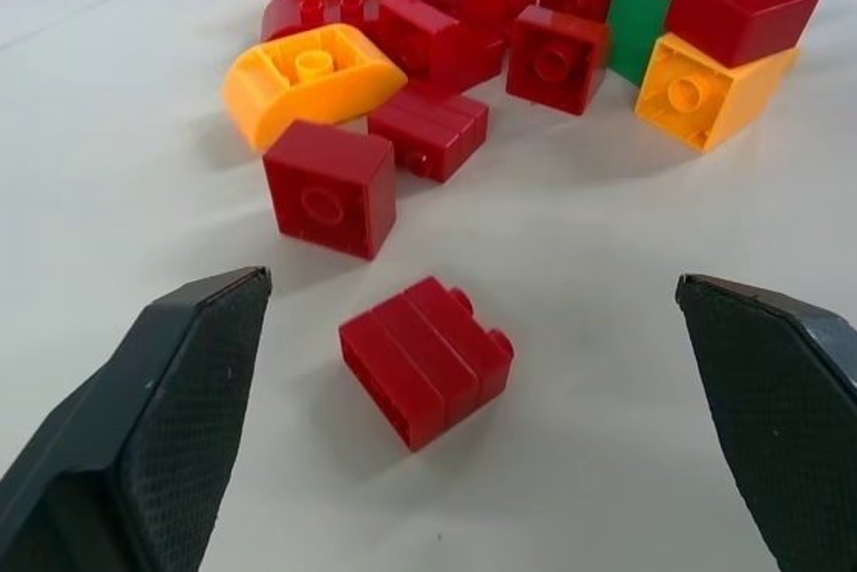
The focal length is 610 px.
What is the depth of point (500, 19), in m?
0.214
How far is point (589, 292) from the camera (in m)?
0.158
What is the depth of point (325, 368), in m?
0.143
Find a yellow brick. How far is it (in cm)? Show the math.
Pixel: (696, 98)
Opposite edges: (643, 88), (766, 101)
Size in the image = √((766 − 643)² + (101 − 88)²) = 124 px
True size ≈ 4.0 cm
Distance = focal length × true size ÷ size in the image = 610 × 4.0 ÷ 124 = 19.7 cm
